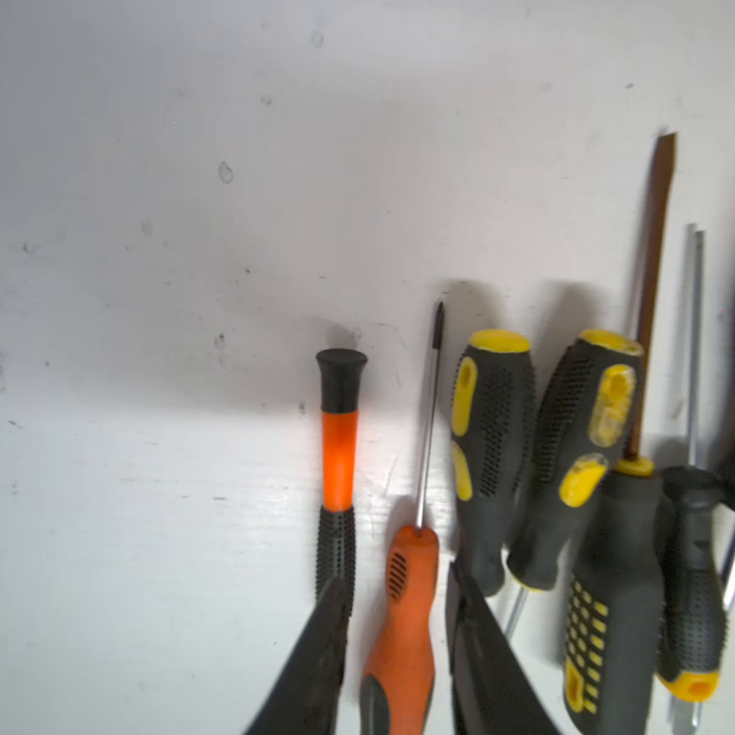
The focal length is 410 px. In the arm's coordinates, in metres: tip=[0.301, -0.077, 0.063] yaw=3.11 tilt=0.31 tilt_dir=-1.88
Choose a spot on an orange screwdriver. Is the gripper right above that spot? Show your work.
Orange screwdriver: pixel (400, 636)
Where the gripper would land: (384, 487)
Error right in the image ≈ 0.004 m
Error up in the image ≈ -0.041 m
Image right, in the arm's axes = (cos(yaw), sin(yaw)) = (cos(3.11), sin(3.11)) = (-1.000, 0.032)
Image up, in the arm's axes = (-sin(yaw), cos(yaw)) = (-0.032, -1.000)
Move = error right * image right + error up * image up = 0.004 * (-1.000, 0.032) + (-0.041) * (-0.032, -1.000) = (-0.003, 0.041) m
Goal = tip + move = (0.301, -0.077) + (-0.003, 0.041) = (0.298, -0.036) m
Distance to move = sqrt((-0.003)^2 + 0.041^2) = 0.041 m
Lined up (within 0.02 m)? 0.041 >= 0.02, so no
